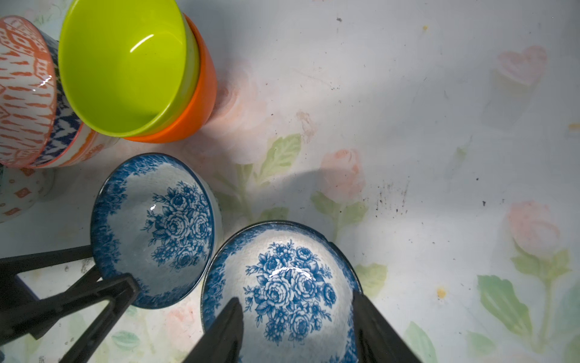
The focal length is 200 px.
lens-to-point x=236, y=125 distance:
21.9 centimetres
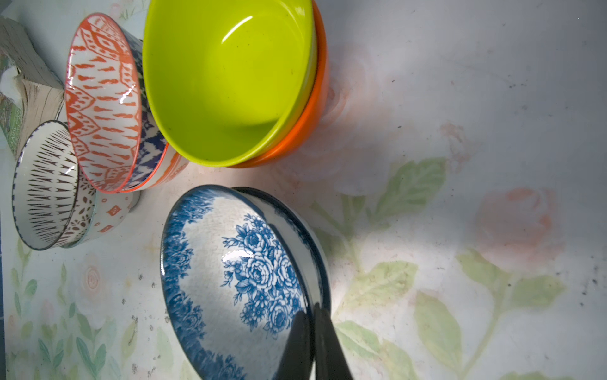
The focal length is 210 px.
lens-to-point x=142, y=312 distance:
25.9 centimetres
